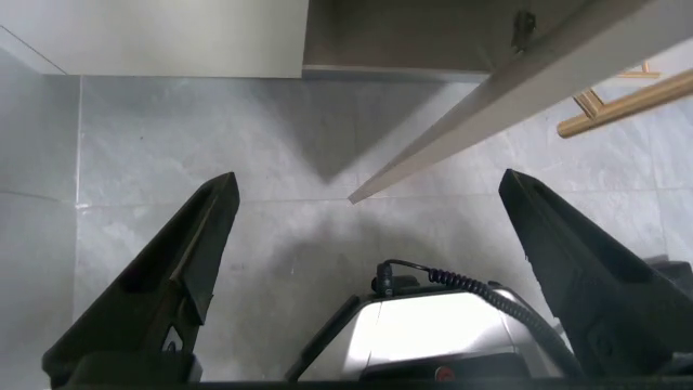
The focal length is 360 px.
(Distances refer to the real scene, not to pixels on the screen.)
- Can you measure the spot at (x=62, y=250) to the spot at (x=644, y=169)? A rough figure will do.
- 1323 mm
- For this image, determine the depth of the spot at (x=122, y=182). A rough figure will do.
- 669 mm
- How far apart are the spot at (x=456, y=189) and the spot at (x=338, y=93) in real space, point to point? A rough figure will do.
- 336 mm
- Is the spot at (x=644, y=169) nearer than 2000 mm to the camera or not?
- yes
- Looking at this photo, what's the depth of the spot at (x=62, y=250)? A rough figure will do.
- 613 mm
- For this image, determine the depth of the spot at (x=538, y=158). A rough figure will do.
- 848 mm
- Checking: how far is the spot at (x=456, y=189) from my camera right now? A rough figure will do.
- 800 mm
- At what distance from the camera does the spot at (x=338, y=93) appear? A rough figure will do.
- 734 mm
